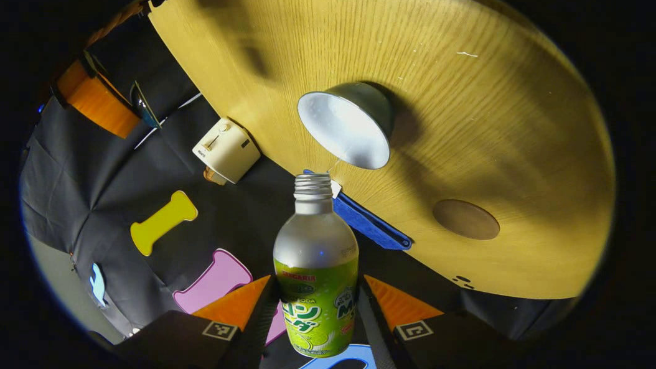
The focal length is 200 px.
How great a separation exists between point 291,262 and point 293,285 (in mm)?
17

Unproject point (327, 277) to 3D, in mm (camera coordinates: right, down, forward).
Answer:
(0, 55, 94)

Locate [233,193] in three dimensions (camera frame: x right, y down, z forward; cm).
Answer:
(-30.1, 3.0, 58.1)

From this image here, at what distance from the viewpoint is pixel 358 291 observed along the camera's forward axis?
4.36 inches

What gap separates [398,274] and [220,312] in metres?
0.552

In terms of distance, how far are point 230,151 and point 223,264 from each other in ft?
1.201

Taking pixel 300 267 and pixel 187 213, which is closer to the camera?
pixel 300 267

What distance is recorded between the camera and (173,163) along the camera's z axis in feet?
1.596

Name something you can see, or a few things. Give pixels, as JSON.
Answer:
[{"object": "open teacup", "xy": [349, 127]}, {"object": "water bottle", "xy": [316, 272]}, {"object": "round coaster", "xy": [465, 218]}]

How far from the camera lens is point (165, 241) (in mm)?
462

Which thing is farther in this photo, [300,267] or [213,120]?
[213,120]

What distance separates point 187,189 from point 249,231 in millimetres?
259

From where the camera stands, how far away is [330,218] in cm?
11.1

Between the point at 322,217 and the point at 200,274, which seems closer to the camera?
the point at 322,217

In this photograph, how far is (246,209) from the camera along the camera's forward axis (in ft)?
1.865

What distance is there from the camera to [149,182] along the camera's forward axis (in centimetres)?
44.1

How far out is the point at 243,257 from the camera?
50.9 cm

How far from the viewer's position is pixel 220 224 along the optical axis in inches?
21.43
